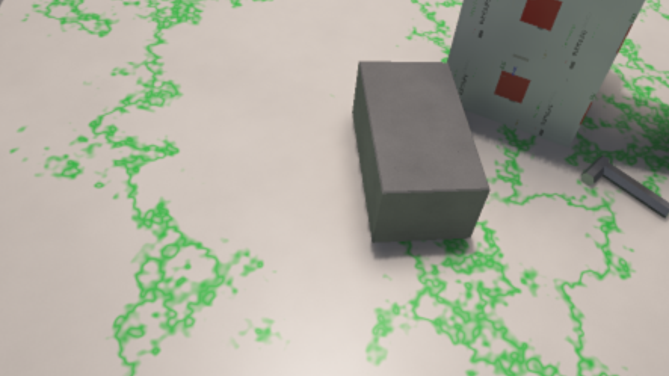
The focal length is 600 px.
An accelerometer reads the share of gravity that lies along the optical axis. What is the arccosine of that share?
approx. 39 deg
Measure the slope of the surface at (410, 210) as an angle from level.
approx. 90 deg
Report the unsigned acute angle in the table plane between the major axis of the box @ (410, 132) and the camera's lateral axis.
approx. 85 deg
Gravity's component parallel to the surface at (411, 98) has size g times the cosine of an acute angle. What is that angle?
approx. 90 deg
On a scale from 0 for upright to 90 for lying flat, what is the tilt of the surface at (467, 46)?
approx. 0 deg
